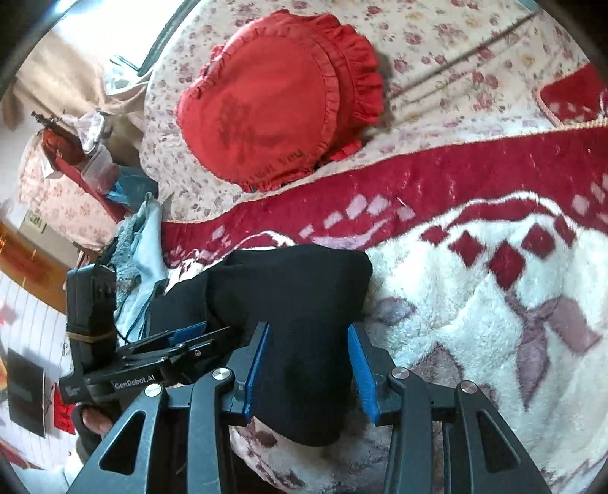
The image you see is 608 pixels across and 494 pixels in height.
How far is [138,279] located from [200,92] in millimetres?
494

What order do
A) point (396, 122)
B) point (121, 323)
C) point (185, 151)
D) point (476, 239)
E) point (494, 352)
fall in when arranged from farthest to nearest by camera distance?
point (185, 151) > point (121, 323) > point (396, 122) > point (476, 239) > point (494, 352)

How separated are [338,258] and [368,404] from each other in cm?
9.5

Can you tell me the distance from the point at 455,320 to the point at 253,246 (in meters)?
0.24

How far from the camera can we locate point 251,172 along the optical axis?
41.3 cm

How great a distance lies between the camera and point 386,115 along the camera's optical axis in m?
0.31

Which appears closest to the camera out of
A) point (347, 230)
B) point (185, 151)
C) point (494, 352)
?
point (494, 352)

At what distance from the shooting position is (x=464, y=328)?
0.11 m

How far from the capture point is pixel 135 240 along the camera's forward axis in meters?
0.57

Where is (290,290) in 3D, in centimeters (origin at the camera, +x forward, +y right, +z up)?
(16.3, -1.1, -1.4)

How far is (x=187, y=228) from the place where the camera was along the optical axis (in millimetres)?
574

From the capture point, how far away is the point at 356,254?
0.15 m

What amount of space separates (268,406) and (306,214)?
0.670ft

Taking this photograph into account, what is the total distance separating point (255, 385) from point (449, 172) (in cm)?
21.5

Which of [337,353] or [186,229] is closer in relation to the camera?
[337,353]

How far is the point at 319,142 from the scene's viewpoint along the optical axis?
1.103 feet

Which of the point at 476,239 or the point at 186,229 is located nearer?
the point at 476,239

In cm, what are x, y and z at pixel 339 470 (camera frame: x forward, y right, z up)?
(11.3, 2.2, -13.5)

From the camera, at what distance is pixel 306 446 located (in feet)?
0.47

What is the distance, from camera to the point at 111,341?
0.485 feet

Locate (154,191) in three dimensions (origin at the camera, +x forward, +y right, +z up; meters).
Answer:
(0.978, -0.786, 0.404)

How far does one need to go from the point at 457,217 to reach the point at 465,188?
0.03 metres

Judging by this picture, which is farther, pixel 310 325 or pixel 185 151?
pixel 185 151
